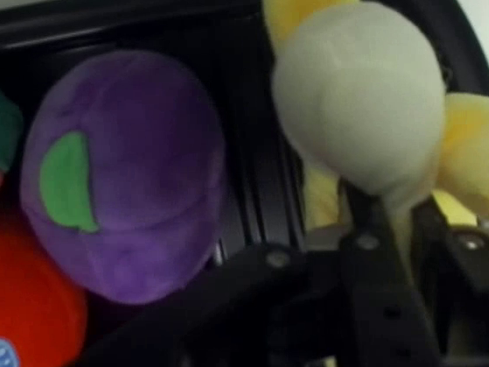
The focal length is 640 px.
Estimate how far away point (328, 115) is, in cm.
14.9
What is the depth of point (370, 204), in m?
0.146
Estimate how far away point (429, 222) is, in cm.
13.8
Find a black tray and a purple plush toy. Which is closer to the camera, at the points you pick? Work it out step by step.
Black tray: pixel (185, 16), depth ≈ 22.1 cm
Purple plush toy: pixel (122, 178), depth ≈ 18.1 cm
Compare the depths: 18.1 < 22.1
Answer: purple plush toy
